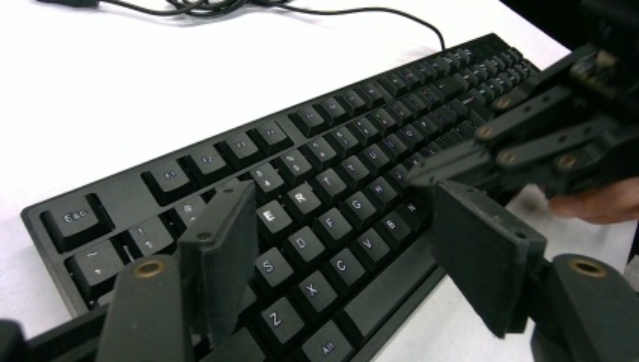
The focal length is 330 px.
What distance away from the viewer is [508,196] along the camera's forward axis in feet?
0.729

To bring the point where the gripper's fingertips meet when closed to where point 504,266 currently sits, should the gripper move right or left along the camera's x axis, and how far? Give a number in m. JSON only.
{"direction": "right", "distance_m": 0.030}

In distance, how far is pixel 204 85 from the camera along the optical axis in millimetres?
211

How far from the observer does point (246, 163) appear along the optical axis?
0.534ft

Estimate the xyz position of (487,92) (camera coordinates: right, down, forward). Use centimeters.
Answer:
(14.5, -7.5, 27.7)

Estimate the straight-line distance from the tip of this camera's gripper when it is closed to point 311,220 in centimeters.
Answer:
5.1

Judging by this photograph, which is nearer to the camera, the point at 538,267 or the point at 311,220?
the point at 538,267

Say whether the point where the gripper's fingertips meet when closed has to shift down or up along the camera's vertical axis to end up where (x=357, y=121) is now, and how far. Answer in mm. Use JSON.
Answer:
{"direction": "up", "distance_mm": 43}

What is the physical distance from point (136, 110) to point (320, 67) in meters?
0.139

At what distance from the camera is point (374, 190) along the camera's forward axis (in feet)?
0.578

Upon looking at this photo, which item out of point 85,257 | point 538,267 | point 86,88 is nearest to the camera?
point 538,267

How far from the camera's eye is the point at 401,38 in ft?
1.064

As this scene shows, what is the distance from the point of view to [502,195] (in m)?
0.220

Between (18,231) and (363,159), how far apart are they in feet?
0.536

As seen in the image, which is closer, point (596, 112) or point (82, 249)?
point (82, 249)

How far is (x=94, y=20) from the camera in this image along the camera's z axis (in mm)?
214

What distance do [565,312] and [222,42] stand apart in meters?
0.250

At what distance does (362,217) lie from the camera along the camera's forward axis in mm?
164

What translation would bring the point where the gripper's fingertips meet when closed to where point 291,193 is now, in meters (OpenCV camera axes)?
(-0.024, 0.000, 0.046)

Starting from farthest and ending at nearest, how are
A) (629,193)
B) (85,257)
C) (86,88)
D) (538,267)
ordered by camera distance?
1. (86,88)
2. (629,193)
3. (85,257)
4. (538,267)

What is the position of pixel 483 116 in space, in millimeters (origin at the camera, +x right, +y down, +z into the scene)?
(129, -50, 254)

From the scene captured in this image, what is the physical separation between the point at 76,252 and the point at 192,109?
0.345ft

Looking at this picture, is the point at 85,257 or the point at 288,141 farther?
the point at 288,141

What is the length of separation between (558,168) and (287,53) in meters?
0.198

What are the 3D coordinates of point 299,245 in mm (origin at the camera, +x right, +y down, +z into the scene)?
(-8, 29, 146)

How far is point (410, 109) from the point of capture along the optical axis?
9.09 inches

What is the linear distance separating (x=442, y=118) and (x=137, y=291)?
0.733 feet
